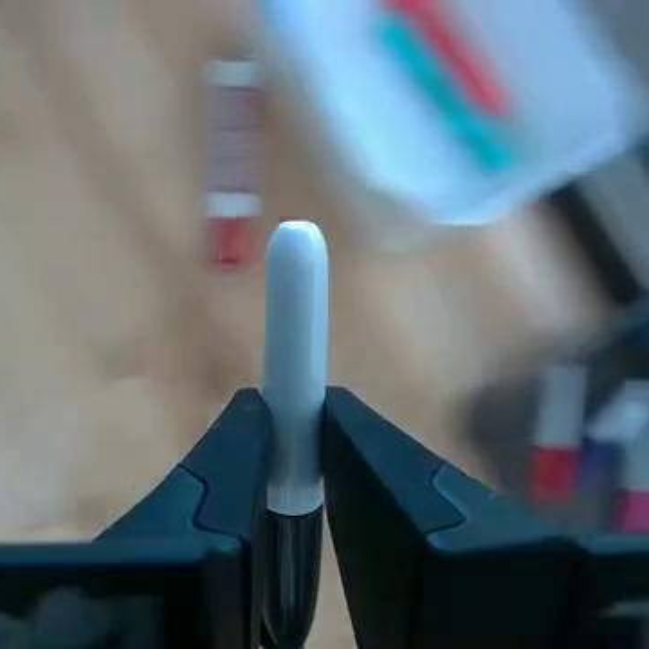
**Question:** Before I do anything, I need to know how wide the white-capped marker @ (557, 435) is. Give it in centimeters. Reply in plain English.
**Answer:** From the image, the width of the white-capped marker @ (557, 435) is estimated at 2.9 centimeters.

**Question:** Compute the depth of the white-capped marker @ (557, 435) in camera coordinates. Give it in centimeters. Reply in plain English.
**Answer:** The distance from the camera to the white-capped marker @ (557, 435) is 33.9 centimeters.

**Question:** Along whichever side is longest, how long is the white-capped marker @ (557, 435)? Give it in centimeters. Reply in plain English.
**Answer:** The longest visible dimension of the white-capped marker @ (557, 435) is 8.2 centimeters.

